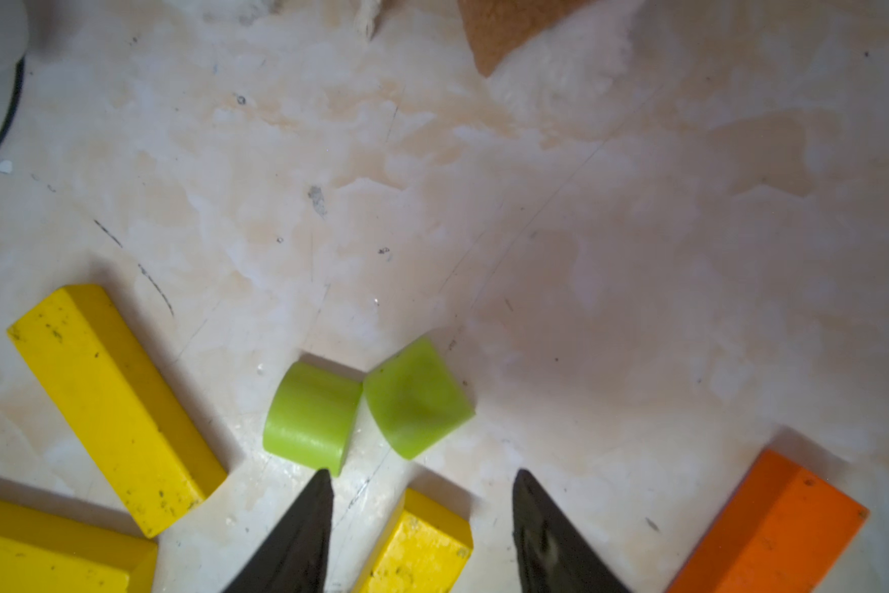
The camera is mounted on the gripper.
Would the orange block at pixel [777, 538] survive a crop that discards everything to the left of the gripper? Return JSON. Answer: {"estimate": "yes"}
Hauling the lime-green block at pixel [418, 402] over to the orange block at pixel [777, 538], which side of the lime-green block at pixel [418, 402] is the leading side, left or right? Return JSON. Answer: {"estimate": "right"}
